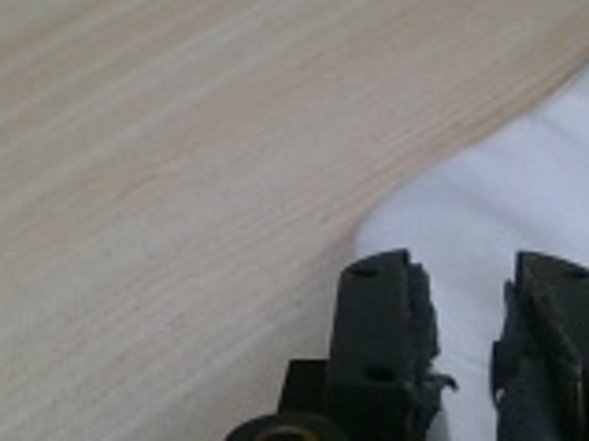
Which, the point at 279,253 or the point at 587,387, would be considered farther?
the point at 279,253

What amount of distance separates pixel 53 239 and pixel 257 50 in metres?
0.062

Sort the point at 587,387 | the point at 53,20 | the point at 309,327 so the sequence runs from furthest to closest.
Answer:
the point at 53,20, the point at 309,327, the point at 587,387

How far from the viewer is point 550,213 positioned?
150mm

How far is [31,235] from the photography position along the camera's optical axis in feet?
0.505

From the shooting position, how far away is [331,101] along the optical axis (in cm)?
17.6

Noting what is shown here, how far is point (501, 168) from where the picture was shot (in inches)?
6.22

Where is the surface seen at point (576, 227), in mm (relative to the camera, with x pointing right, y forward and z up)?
(54, 149, -1)

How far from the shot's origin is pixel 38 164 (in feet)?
0.534

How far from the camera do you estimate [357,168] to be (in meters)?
0.167

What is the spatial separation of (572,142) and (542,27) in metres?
0.044

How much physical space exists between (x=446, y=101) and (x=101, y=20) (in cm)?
7.8

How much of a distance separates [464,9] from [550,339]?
0.131m

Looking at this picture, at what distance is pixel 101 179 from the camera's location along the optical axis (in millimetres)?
162

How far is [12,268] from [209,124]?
0.158 ft

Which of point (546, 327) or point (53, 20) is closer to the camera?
point (546, 327)

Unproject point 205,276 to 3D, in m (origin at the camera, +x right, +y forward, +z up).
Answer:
(-0.016, 0.151, -0.010)

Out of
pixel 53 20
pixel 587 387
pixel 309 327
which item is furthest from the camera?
pixel 53 20

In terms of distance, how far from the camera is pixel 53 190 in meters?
0.160

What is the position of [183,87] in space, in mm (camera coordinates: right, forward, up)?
(-23, 176, 28)

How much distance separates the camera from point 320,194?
0.163 meters

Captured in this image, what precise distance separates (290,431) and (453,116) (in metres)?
0.118

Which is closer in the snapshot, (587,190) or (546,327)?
(546,327)
